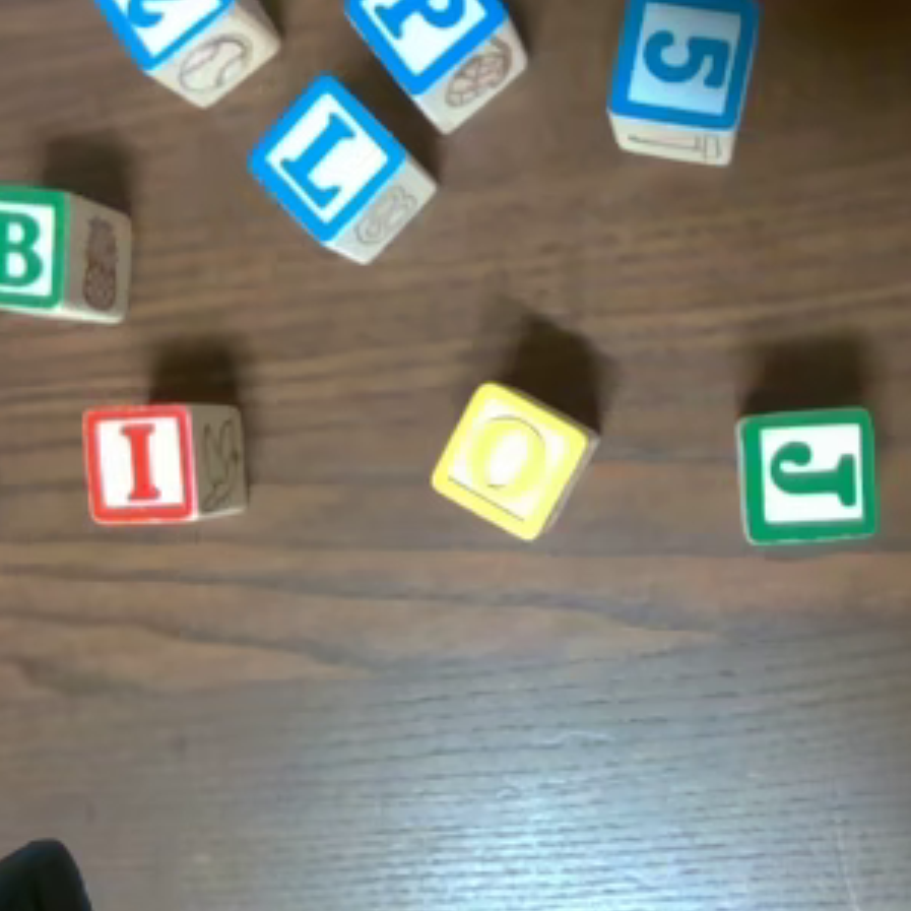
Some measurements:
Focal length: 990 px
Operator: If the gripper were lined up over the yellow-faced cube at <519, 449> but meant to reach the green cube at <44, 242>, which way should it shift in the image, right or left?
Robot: left
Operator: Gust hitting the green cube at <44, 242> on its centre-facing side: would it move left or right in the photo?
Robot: left
